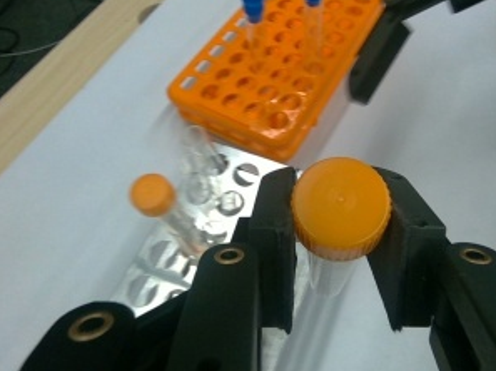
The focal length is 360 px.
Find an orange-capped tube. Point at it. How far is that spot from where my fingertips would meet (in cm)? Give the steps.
Where the fingertips would meet: at (328, 197), depth ≈ 11.4 cm
Orange-capped tube: at (341, 213), depth ≈ 8.2 cm
Ahead = object depth − fingertip depth = 8.2 − 11.4 = -3.2 cm
Right of the fingertips ≈ 0.0 cm
Down from the fingertips ≈ 0.1 cm
Total distance = √(ahead² + right² + down²) = √((-3.2)² + 0.0² + 0.1²) = 3.2 cm
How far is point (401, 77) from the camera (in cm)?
38.7
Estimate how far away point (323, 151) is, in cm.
34.4
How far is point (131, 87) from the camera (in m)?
0.386
